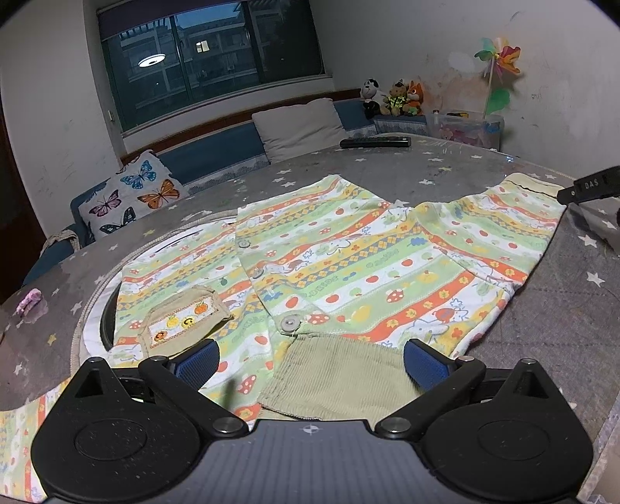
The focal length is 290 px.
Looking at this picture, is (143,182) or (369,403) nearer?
(369,403)

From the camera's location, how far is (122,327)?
0.220 metres

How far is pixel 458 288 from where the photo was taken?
0.600 ft

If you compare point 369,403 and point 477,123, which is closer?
point 369,403

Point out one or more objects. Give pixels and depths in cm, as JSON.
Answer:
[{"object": "striped shirt", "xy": [349, 271], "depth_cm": 22.6}, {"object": "table", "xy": [446, 171], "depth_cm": 39.8}]

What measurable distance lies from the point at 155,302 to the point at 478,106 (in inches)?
74.00

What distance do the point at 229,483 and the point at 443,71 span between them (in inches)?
81.83

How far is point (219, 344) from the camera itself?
0.192 m

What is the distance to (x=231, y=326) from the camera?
204 millimetres

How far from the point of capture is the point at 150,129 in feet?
6.313

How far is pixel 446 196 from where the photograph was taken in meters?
0.321

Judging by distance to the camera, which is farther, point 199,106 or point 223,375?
point 199,106

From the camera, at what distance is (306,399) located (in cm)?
13.0

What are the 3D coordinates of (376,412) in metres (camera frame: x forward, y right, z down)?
(0.121, 0.030, 0.066)

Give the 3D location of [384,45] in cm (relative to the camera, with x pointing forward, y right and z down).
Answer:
(165.2, 55.4, -174.7)

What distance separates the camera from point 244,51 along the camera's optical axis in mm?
2086

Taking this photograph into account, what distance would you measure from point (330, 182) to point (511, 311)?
0.298 meters

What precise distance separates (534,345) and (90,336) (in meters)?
0.388
